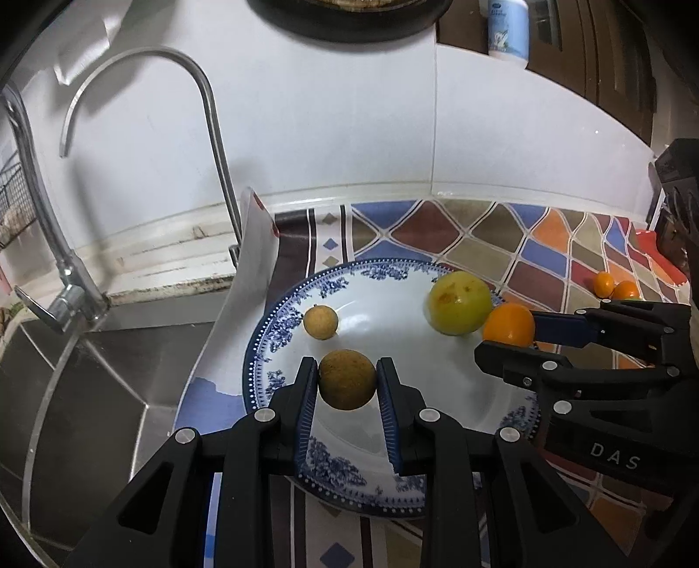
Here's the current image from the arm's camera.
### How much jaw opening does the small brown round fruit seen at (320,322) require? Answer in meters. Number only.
0.027

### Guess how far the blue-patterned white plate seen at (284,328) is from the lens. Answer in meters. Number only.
0.205

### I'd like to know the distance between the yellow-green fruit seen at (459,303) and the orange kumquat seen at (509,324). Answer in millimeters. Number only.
48

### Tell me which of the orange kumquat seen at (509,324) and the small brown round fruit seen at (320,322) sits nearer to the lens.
orange kumquat

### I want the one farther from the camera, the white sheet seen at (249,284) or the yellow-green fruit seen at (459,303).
white sheet

